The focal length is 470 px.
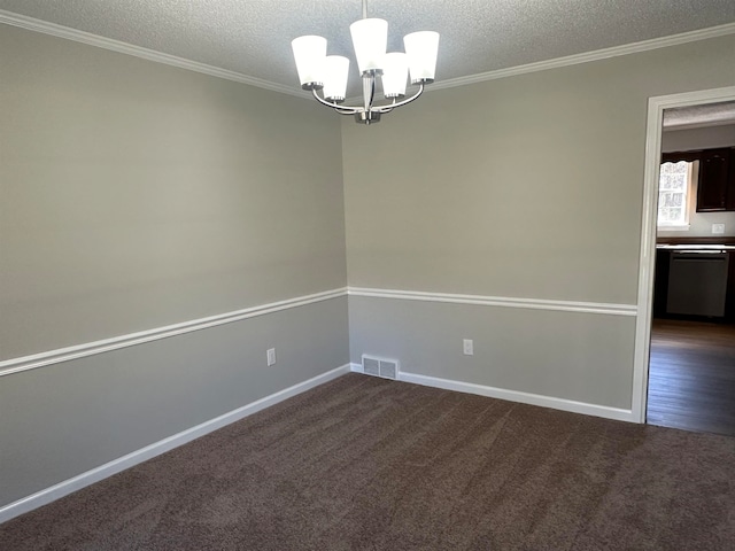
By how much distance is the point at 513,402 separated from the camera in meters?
3.49

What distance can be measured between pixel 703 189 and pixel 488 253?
13.3 feet

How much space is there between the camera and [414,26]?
2.36 metres

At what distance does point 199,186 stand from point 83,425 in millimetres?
1499

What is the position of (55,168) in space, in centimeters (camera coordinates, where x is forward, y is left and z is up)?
(231, 153, 53)

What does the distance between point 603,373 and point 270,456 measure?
223 centimetres

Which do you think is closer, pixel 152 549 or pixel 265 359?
pixel 152 549

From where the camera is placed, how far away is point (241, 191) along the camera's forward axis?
3.22 meters

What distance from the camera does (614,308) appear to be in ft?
10.0

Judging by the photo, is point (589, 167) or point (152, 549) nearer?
point (152, 549)

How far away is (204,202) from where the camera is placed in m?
3.00

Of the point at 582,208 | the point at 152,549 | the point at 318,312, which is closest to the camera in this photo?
the point at 152,549

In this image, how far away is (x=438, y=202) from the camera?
3.63m

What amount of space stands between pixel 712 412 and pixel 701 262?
10.4 ft

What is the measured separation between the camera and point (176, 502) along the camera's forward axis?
7.79ft

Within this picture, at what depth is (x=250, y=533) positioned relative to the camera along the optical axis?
83.9 inches

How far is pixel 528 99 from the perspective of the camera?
125 inches

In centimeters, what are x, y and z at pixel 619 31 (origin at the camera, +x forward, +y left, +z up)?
(255, -137, 132)

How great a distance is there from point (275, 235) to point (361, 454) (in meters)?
1.64

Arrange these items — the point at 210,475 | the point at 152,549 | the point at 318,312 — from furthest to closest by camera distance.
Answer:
the point at 318,312
the point at 210,475
the point at 152,549

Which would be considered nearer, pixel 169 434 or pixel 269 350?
pixel 169 434

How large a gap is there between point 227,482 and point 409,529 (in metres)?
1.03

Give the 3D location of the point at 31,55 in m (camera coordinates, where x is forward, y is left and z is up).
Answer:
(2.22, 1.58, 1.04)
